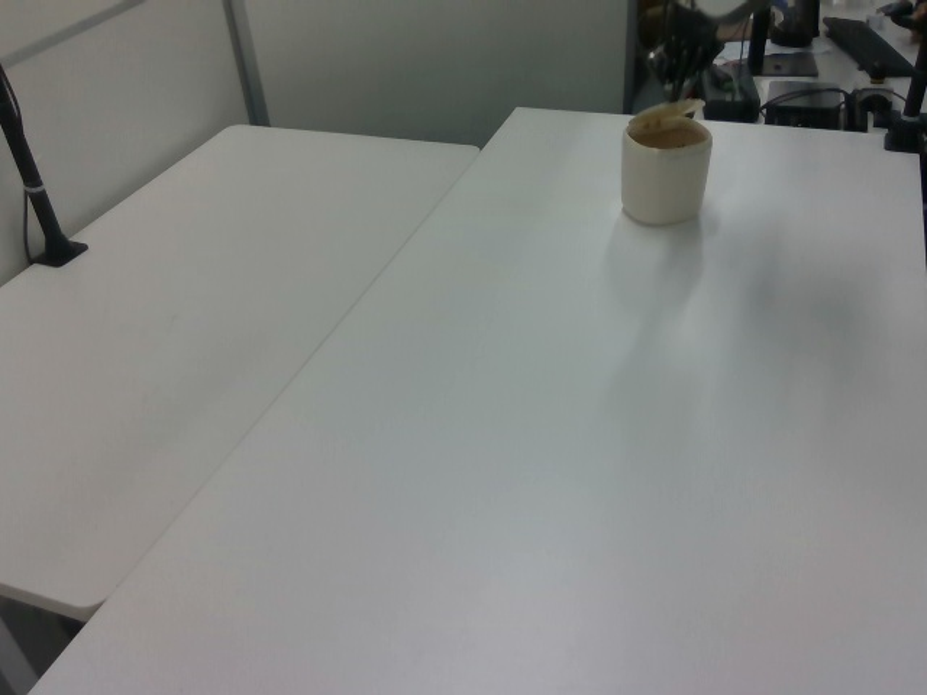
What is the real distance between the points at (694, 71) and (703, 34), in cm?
9.8
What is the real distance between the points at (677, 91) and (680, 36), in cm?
12.2
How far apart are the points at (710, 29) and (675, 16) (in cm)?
5.3
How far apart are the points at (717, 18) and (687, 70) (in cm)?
24.8
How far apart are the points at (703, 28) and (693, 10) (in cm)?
2.9
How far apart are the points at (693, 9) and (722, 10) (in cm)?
17.1
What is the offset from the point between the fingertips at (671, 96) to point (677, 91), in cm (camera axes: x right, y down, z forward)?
0.5, -0.2, -1.7
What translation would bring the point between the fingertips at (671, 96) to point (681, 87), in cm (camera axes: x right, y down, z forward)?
1.0, -0.6, -2.5
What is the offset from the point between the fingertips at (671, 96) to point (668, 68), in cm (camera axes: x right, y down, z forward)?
-1.4, -3.0, -4.2
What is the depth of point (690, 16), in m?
1.214
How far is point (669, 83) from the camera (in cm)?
133.6
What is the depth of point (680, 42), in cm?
126.9
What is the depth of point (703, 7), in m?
1.072
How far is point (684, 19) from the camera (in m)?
1.222
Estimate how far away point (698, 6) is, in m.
1.078
